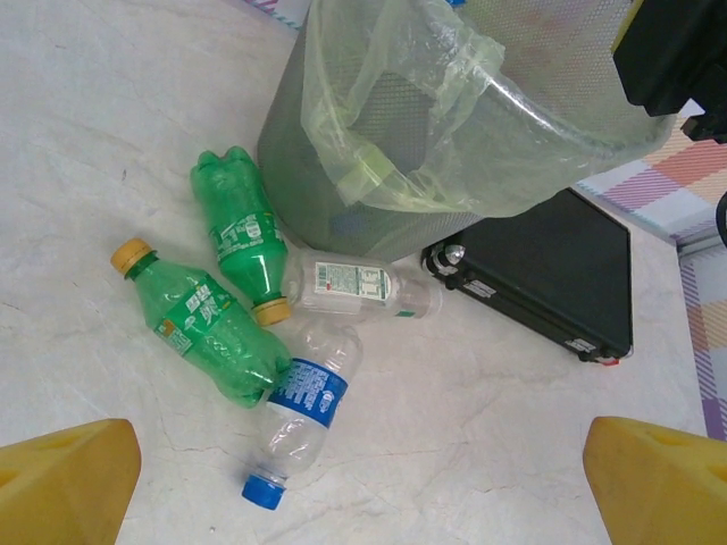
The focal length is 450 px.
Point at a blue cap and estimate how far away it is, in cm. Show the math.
Position in the image: (264, 493)
Endpoints: (246, 484), (280, 500)
Apparent size = √((280 − 246)² + (500 − 484)²) = 38 px
Physical size ≈ 2.9 cm
Depth = focal length × physical size ÷ apparent size = 450 × 2.9 ÷ 38 = 34.3 cm
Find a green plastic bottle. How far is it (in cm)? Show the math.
Position in the image: (190, 311)
Endpoints: (119, 247), (272, 385)
Apparent size = √((272 − 119)² + (385 − 247)²) = 206 px
Physical size ≈ 15.8 cm
Depth = focal length × physical size ÷ apparent size = 450 × 15.8 ÷ 206 = 34.5 cm
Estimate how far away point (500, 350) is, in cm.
54.4
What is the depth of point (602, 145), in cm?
24.2
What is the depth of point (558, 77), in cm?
39.9
